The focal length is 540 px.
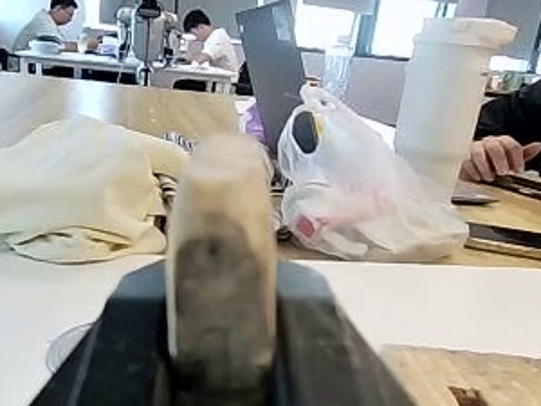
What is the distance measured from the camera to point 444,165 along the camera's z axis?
0.607 m

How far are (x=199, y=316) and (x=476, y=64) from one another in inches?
23.95

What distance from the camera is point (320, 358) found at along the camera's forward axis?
65mm

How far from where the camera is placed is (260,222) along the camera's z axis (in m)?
0.063

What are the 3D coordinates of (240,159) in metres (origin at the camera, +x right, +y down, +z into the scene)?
(-0.004, -0.005, 0.065)

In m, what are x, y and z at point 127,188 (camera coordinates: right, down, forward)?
(-0.089, -0.009, 0.329)

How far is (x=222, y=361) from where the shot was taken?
0.064 m

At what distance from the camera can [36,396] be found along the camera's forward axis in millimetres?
58

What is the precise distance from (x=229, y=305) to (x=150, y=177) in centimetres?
29.8

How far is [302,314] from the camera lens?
7.2cm

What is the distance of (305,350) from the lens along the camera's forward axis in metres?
0.066

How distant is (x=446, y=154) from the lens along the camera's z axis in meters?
0.605

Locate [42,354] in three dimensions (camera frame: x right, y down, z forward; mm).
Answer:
(-90, 60, 206)

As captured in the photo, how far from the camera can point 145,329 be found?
2.64 inches

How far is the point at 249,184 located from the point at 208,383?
0.024 metres
